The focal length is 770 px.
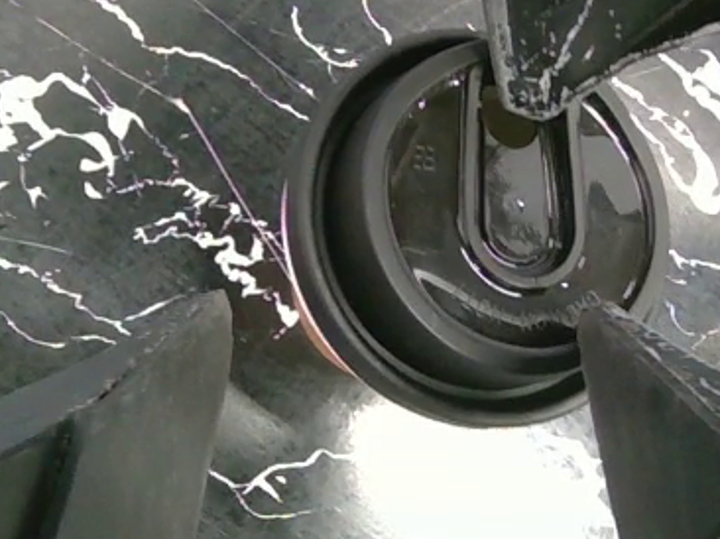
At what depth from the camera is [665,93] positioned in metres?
0.296

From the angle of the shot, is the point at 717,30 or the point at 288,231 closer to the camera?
the point at 717,30

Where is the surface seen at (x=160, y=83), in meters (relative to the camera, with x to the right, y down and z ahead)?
(-0.065, -0.061, 0.252)

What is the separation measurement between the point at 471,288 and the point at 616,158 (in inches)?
1.90

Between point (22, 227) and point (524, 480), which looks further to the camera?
point (524, 480)

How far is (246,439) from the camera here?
0.241 m

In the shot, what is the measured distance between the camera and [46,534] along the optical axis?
77 millimetres

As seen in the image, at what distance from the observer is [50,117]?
0.799 ft

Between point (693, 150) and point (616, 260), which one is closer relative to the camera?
point (616, 260)

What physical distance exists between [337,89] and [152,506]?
0.292ft

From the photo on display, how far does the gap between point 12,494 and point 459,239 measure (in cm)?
9.6

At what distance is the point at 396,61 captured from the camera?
162mm

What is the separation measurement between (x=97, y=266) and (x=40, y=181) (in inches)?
1.23

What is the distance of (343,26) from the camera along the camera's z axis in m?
0.270

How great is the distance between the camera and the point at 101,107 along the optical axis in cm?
24.7

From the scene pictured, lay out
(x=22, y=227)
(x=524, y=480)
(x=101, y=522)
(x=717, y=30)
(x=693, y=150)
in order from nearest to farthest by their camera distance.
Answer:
(x=101, y=522) → (x=717, y=30) → (x=22, y=227) → (x=524, y=480) → (x=693, y=150)

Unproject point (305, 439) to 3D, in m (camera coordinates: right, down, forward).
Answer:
(-0.016, 0.053, 0.244)

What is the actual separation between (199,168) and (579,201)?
0.137 metres

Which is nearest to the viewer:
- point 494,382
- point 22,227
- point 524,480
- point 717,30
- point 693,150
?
point 717,30

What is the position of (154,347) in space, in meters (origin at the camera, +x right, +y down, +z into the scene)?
(-0.030, 0.011, 0.115)

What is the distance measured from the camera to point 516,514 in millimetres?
255

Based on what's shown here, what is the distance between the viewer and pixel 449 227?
0.149 meters
